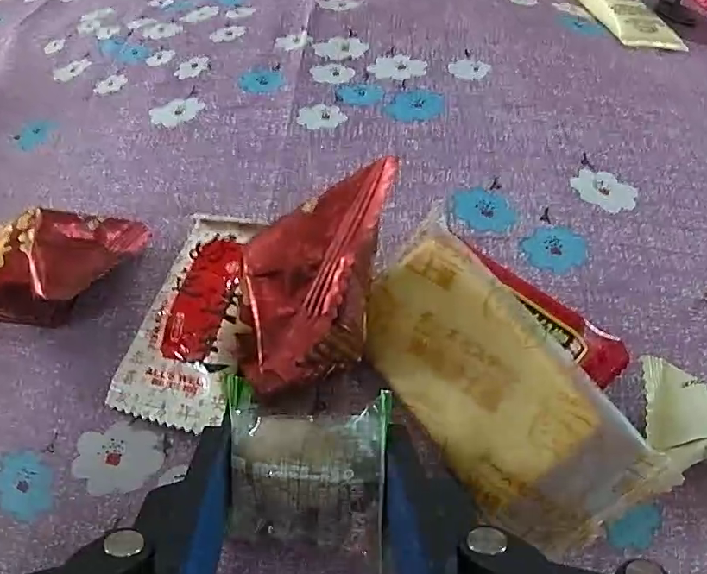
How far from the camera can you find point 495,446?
0.381 ft

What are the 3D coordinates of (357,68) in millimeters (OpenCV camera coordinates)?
(4, -106, 243)

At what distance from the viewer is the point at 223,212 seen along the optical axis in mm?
187

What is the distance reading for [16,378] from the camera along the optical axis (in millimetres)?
146

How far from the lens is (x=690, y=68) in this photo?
24.7 cm

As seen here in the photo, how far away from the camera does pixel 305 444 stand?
10.6 cm

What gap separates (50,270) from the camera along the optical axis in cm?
14.0

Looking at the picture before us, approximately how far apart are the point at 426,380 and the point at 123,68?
0.25 m

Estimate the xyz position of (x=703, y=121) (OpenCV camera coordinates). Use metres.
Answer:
(0.177, -0.083, 0.215)

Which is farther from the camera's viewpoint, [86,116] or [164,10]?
[164,10]

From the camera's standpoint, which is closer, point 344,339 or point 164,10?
point 344,339

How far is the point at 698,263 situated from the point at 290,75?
7.76 inches

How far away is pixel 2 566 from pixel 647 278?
8.57 inches

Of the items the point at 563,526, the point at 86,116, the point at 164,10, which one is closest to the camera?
the point at 563,526

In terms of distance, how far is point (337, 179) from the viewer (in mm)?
195

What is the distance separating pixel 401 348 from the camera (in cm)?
13.3

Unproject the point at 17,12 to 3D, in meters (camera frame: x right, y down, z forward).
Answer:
(-0.299, -0.256, 0.365)

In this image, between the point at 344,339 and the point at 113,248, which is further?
the point at 113,248

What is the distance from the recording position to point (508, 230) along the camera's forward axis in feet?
0.57

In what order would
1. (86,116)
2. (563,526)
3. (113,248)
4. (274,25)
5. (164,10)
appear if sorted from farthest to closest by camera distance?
1. (164,10)
2. (274,25)
3. (86,116)
4. (113,248)
5. (563,526)

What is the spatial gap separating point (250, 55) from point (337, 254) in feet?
0.63

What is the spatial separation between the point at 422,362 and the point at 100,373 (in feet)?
0.31

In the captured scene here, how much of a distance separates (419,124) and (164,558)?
0.616ft
